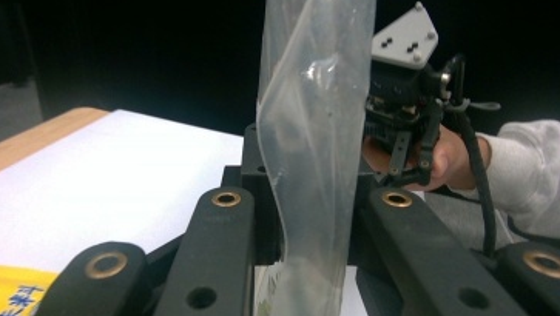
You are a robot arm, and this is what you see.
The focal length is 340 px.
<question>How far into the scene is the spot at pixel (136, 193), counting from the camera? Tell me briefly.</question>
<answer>The depth of the spot at pixel (136, 193) is 15.7 in.</answer>
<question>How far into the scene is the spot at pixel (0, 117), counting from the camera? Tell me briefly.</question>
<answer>The depth of the spot at pixel (0, 117) is 72.7 in.</answer>
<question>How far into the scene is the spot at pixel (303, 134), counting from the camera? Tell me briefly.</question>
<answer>The depth of the spot at pixel (303, 134) is 3.1 in.</answer>
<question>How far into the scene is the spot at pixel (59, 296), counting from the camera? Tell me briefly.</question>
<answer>The depth of the spot at pixel (59, 296) is 2.0 in.</answer>
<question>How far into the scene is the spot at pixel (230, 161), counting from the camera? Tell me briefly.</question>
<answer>The depth of the spot at pixel (230, 161) is 19.4 in.</answer>
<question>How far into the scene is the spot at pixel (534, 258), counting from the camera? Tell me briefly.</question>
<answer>The depth of the spot at pixel (534, 258) is 2.4 in.</answer>
